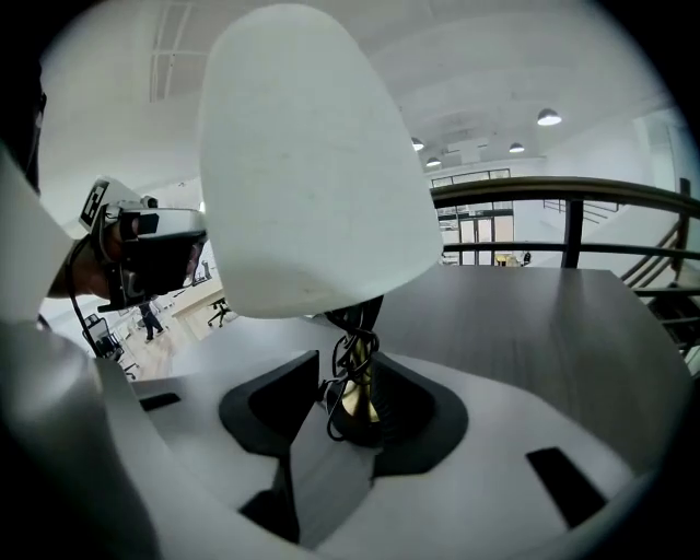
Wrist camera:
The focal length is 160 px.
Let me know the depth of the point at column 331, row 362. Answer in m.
0.295 m.
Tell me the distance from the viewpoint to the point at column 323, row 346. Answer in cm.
34.9 cm.
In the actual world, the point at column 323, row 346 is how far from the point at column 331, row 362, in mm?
60 mm.
